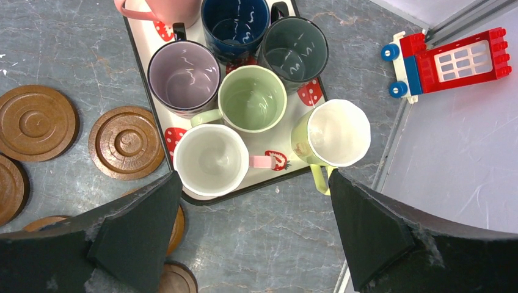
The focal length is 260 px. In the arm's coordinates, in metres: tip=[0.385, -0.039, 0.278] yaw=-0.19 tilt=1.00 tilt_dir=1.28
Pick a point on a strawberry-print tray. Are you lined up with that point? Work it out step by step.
Strawberry-print tray: at (149, 35)
Spot straight below the gripper: (234, 175)
Error right in the picture ≈ -0.125 m
Error up in the picture ≈ 0.216 m
Picture right, in the arm's axes = (cos(yaw), sin(yaw)) = (cos(-0.19), sin(-0.19)) = (0.982, -0.189)
Picture up, in the arm's axes = (-sin(yaw), cos(yaw)) = (0.189, 0.982)
Move = error right × picture right + error up × picture up = -0.125 × (0.982, -0.189) + 0.216 × (0.189, 0.982) = (-0.082, 0.236) m
Goal = tip + move = (0.385, -0.039) + (-0.082, 0.236) = (0.303, 0.197) m
Distance to move = √((-0.082)² + 0.236²) = 0.250 m
Lined up (within 0.02 m)? 0.250 ≥ 0.02, so no
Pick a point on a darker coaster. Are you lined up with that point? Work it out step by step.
Darker coaster: at (13, 176)
Spot straight below the gripper: (234, 175)
Error right in the picture ≈ -0.298 m
Error up in the picture ≈ -0.001 m
Picture right, in the arm's axes = (cos(yaw), sin(yaw)) = (cos(-0.19), sin(-0.19)) = (0.982, -0.189)
Picture up, in the arm's axes = (-sin(yaw), cos(yaw)) = (0.189, 0.982)
Move = error right × picture right + error up × picture up = -0.298 × (0.982, -0.189) + (-0.001) × (0.189, 0.982) = (-0.293, 0.055) m
Goal = tip + move = (0.385, -0.039) + (-0.293, 0.055) = (0.092, 0.016) m
Distance to move = √((-0.293)² + 0.055²) = 0.298 m
Lined up (within 0.02 m)? 0.298 ≥ 0.02, so no
